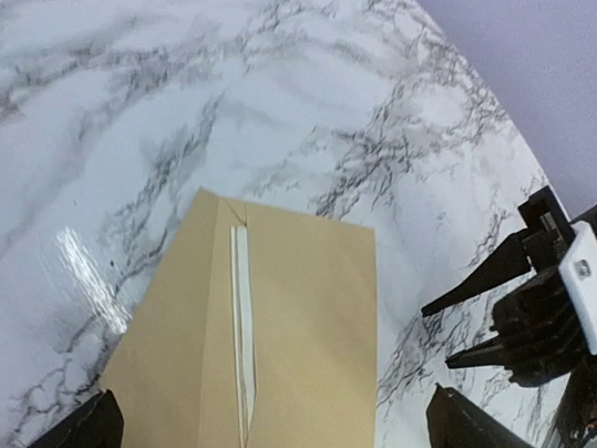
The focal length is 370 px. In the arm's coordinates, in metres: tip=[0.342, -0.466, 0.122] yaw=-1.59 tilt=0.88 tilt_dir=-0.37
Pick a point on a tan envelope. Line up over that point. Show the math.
Tan envelope: at (172, 370)
Going straight down, the gripper lands at: (201, 393)
Offset right in the image ~ -0.016 m
Offset up in the image ~ 0.012 m
Image right, in the arm's axes = (cos(yaw), sin(yaw)) = (cos(-1.59), sin(-1.59)) = (-0.019, -1.000)
Image up, in the arm's axes = (-sin(yaw), cos(yaw)) = (1.000, -0.019)
Move = offset right * image right + offset up * image up = -0.016 * (-0.019, -1.000) + 0.012 * (1.000, -0.019) = (0.012, 0.016) m
Target = tip + move = (0.342, -0.466) + (0.012, 0.016) = (0.354, -0.450) m
Distance to move = sqrt(0.012**2 + 0.016**2) = 0.02000 m
Lined up before moving (within 0.02 m)? 0.02000 >= 0.02, so no
